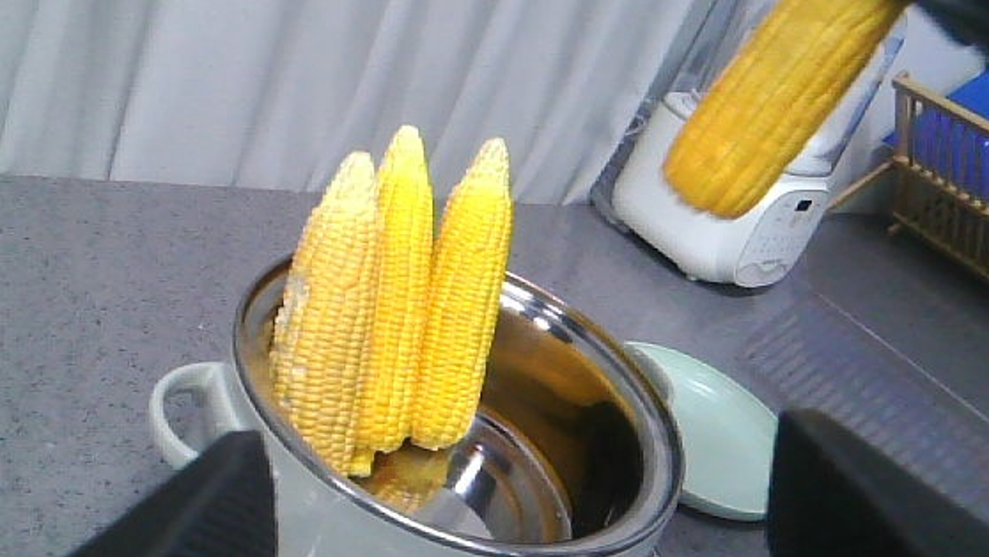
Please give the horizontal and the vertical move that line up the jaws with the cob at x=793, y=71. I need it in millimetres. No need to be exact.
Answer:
Approximately 121 mm right and 9 mm up.
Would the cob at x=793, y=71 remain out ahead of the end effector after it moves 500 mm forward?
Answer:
No
